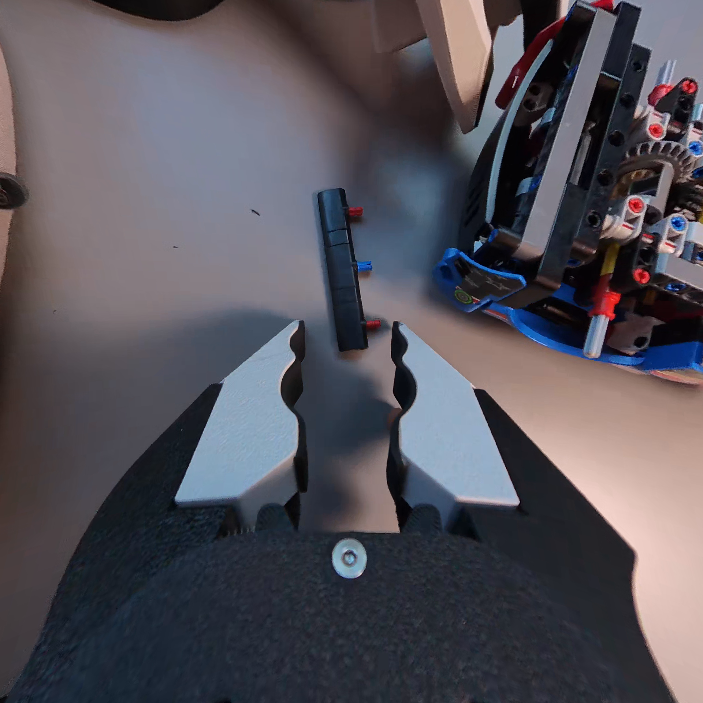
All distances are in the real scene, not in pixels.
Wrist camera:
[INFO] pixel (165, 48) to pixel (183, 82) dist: 2.5 cm
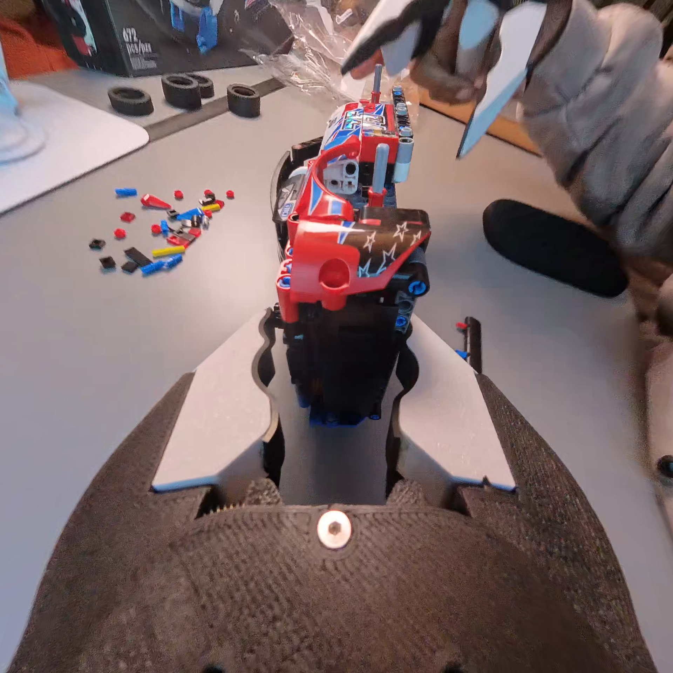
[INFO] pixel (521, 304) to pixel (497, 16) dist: 23.5 cm
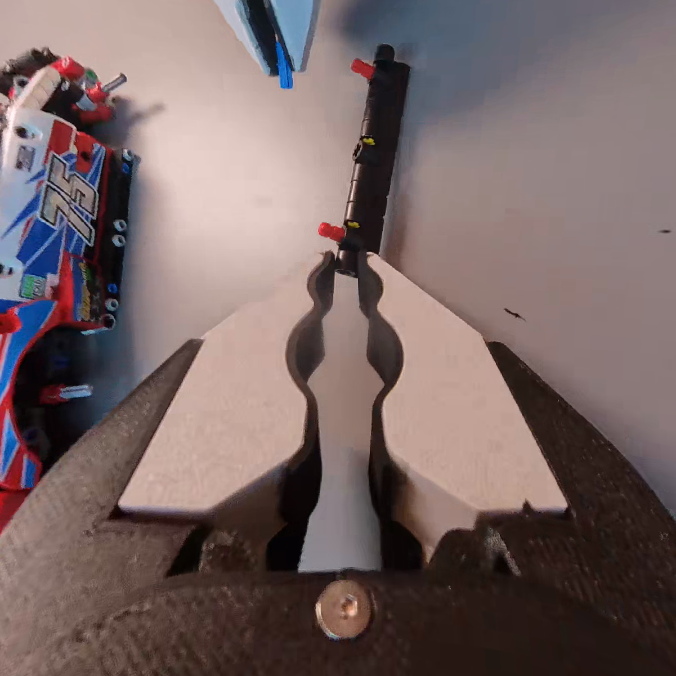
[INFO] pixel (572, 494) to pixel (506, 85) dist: 13.9 cm
